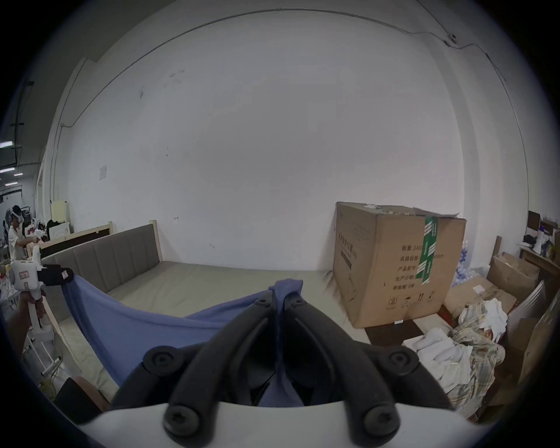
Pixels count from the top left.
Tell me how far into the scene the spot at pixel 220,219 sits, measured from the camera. 1.188 metres.
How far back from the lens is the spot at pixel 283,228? 1.159 metres.
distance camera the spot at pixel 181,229 1.235 metres.
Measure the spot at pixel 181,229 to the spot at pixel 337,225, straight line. 1.221 metres.
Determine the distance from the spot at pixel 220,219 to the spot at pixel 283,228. 0.474 metres.
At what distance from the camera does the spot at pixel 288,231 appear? 1.158 metres.
